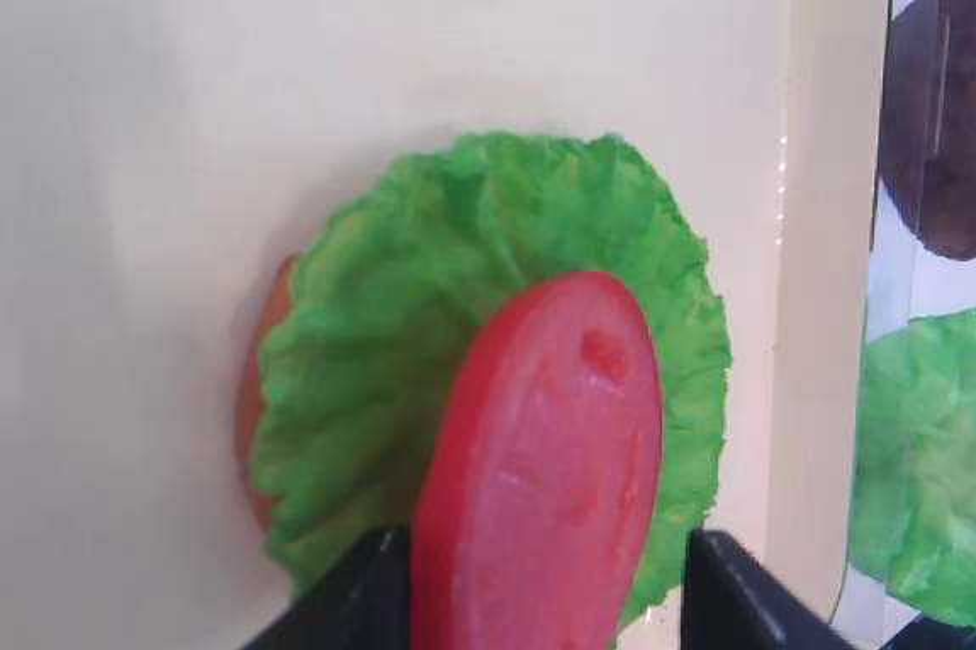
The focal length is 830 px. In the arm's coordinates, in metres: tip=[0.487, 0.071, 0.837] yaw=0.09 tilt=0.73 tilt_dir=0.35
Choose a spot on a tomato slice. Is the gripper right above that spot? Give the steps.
Tomato slice: pixel (540, 499)
Spot straight below the gripper: (538, 556)
Error right in the picture ≈ 0.001 m
Error up in the picture ≈ 0.008 m
Picture right, in the arm's axes = (cos(yaw), sin(yaw)) = (cos(0.09), sin(0.09)) = (0.996, 0.090)
Picture up, in the arm's axes = (-sin(yaw), cos(yaw)) = (-0.090, 0.996)
Move = error right · picture right + error up · picture up = 0.001 · (0.996, 0.090) + 0.008 · (-0.090, 0.996) = (0.000, 0.008) m
New position = tip + move = (0.487, 0.071) + (0.000, 0.008) = (0.487, 0.079) m
Length of the move = √(0.000² + 0.008²) = 0.008 m
Lined up (within 0.02 m)? 0.008 < 0.02, so yes
